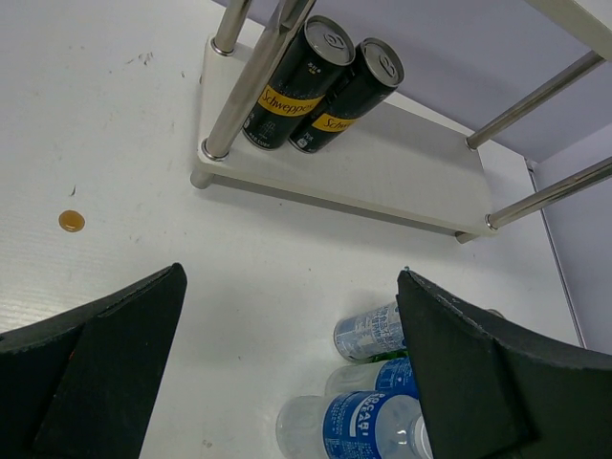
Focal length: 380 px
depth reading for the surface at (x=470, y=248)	66.6 cm
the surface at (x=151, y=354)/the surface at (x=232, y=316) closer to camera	the surface at (x=151, y=354)
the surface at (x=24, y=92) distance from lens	39.1 cm
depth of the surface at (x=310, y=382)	42.4 cm
